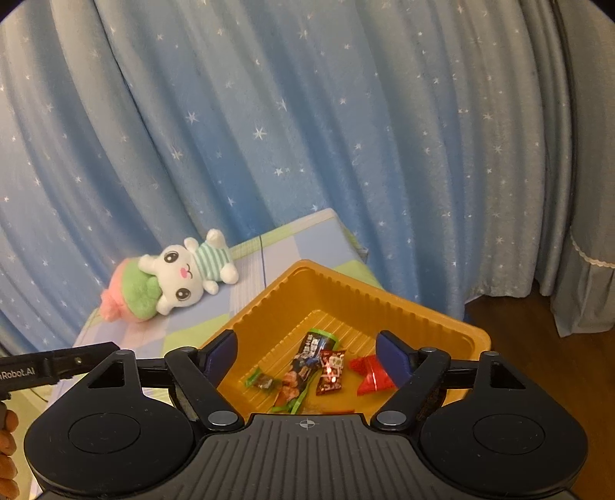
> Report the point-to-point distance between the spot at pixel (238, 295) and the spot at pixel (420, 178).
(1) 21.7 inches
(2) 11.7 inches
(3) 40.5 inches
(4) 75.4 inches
1
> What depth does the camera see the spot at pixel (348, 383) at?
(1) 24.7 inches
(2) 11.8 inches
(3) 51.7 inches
2
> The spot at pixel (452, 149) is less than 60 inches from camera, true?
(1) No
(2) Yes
2
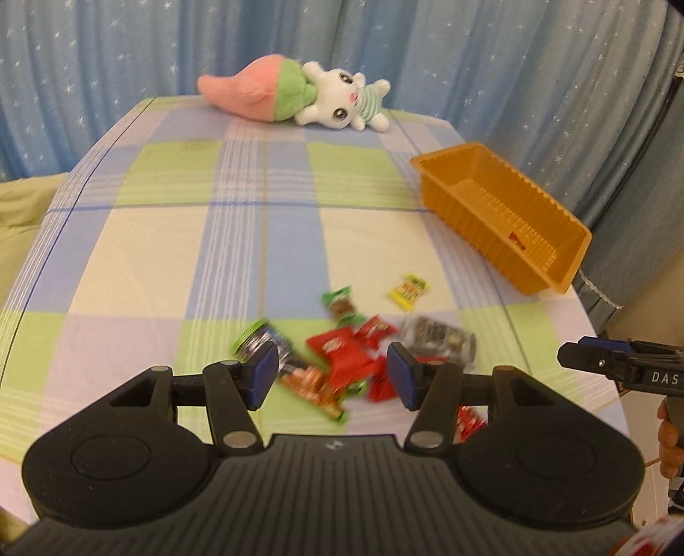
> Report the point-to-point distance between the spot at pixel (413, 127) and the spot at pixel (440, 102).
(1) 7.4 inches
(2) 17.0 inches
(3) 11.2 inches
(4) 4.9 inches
1
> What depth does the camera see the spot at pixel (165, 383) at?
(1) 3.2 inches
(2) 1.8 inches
1
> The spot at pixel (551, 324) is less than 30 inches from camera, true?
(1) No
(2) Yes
2
